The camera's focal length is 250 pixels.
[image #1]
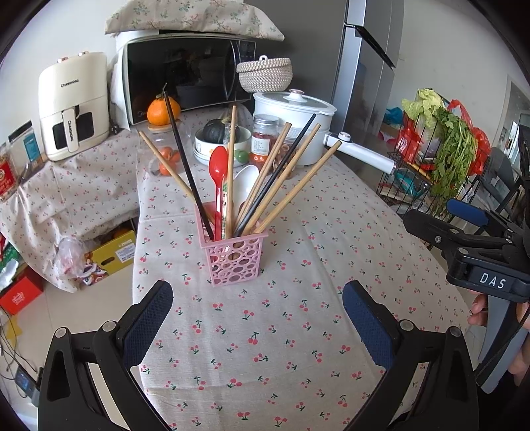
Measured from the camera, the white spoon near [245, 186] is 26.4 cm away.
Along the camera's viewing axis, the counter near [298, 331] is 24.4 cm out.
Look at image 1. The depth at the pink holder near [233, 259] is 25.2 cm.
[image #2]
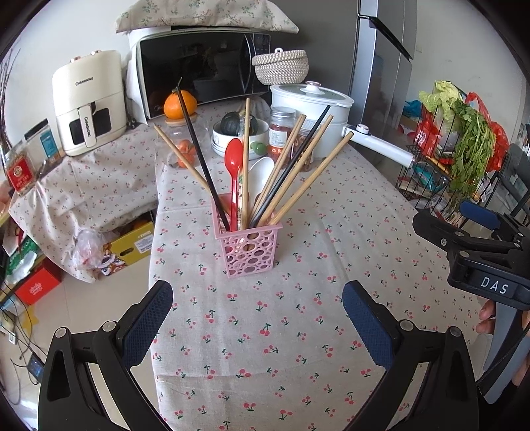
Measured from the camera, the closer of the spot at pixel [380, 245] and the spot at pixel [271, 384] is the spot at pixel [271, 384].
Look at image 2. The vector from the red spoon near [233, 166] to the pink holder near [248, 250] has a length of 10.9 cm.
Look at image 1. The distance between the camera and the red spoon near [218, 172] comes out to 24.8 cm.
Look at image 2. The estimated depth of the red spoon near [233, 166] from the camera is 25.2 cm.
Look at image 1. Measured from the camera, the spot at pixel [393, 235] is 39.3 cm away.
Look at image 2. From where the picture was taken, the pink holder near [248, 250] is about 25.7 cm away.
